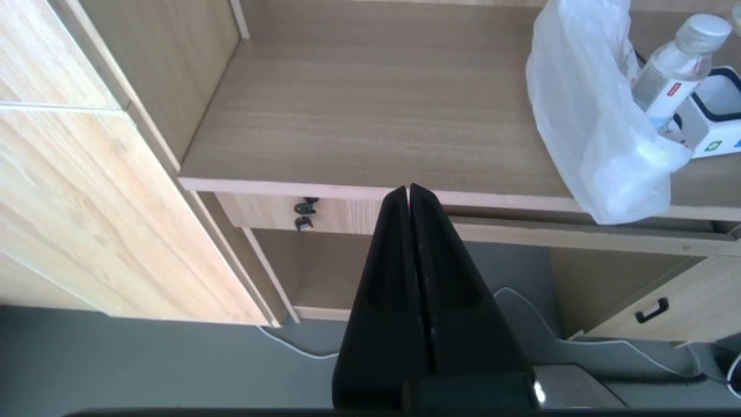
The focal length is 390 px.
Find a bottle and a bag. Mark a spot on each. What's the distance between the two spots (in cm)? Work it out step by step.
Bottle: at (675, 71), depth ≈ 39.9 cm
Bag: at (616, 161), depth ≈ 40.3 cm
Gap in the image plane ≈ 11.1 cm
Depth gap = 40.3 - 39.9 = 0.4 cm
Straight-line distance = √(gap in the image plane² + depth gap²) = √(11.1² + 0.4²) = 11.1 cm
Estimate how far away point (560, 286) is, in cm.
111.5
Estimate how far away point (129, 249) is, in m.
0.712
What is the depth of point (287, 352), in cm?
108.9
